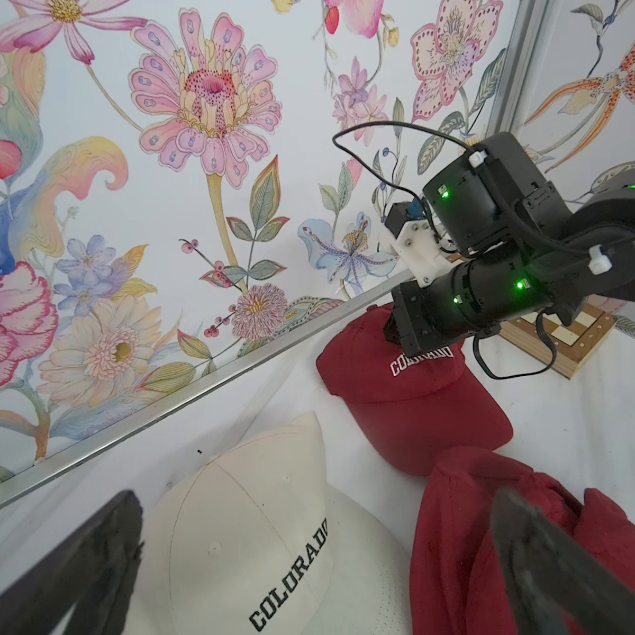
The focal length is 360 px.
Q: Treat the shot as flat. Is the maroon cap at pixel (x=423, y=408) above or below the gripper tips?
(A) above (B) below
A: A
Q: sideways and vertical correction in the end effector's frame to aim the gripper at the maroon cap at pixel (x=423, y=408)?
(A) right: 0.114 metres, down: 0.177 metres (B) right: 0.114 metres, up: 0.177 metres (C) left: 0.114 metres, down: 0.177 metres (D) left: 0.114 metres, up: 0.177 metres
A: A
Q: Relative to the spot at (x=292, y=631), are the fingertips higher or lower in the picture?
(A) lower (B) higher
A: B
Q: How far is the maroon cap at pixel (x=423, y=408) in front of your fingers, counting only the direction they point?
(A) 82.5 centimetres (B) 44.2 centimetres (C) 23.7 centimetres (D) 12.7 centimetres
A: C
